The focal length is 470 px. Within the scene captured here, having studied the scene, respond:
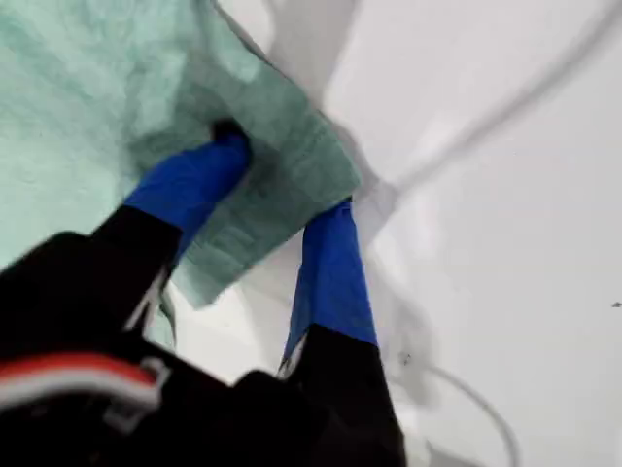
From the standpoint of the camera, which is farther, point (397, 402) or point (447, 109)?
point (397, 402)

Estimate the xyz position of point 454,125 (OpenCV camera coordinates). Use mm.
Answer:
(54, -40, 176)

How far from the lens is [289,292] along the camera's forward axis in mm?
246

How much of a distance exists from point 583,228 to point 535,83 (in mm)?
58

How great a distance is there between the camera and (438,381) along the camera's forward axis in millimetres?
240

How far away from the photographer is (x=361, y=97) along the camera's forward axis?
181 mm

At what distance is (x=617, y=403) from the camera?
0.210 meters

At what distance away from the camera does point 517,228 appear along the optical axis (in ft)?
0.616

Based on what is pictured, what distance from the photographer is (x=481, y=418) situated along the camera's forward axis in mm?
239

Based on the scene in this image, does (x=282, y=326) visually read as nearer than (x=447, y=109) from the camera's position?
No

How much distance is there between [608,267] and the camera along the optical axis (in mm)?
184

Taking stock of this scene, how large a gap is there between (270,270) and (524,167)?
127 mm

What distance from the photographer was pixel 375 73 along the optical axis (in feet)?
0.575

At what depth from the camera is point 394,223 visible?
0.203 metres

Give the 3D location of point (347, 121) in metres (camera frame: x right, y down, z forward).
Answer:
(0.015, -0.044, 0.187)

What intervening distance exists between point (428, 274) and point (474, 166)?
0.175 ft

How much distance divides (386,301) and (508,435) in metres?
0.092

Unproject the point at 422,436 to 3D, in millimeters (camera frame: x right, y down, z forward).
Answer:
(61, 109, 257)

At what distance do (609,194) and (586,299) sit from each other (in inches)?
1.82

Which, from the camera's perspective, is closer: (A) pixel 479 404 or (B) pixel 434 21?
(B) pixel 434 21

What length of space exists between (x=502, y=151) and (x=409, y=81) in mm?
43
